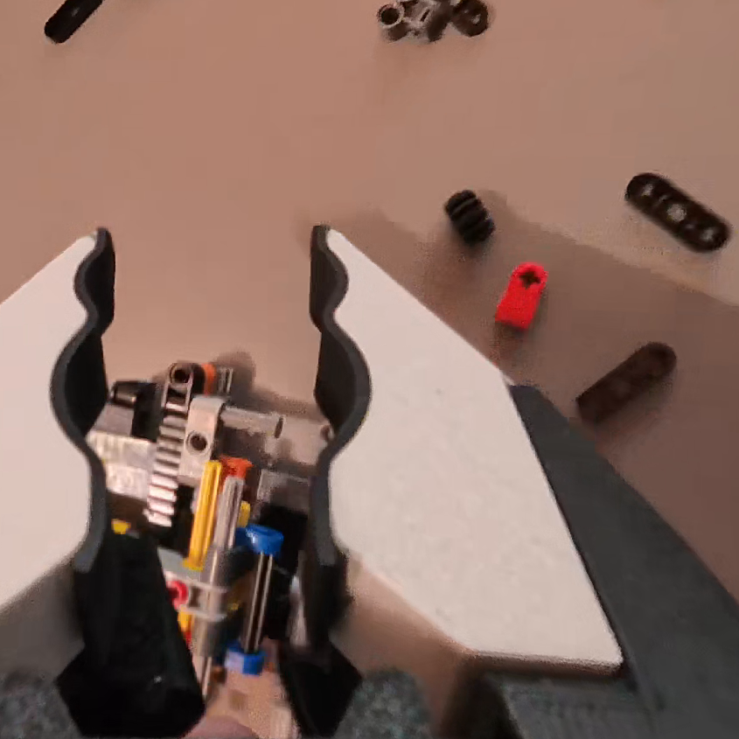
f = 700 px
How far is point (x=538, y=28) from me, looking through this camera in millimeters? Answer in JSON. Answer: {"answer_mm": 187}
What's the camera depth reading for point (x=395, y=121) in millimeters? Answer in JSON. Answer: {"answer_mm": 191}
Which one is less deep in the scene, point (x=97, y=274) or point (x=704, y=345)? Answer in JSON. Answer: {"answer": "point (x=97, y=274)"}
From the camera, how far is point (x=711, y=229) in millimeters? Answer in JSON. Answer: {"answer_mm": 178}
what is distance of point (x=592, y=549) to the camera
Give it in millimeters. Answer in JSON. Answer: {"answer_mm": 80}
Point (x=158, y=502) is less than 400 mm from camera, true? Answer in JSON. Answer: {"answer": true}
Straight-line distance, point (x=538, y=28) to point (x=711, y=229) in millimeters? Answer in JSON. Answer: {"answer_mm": 65}
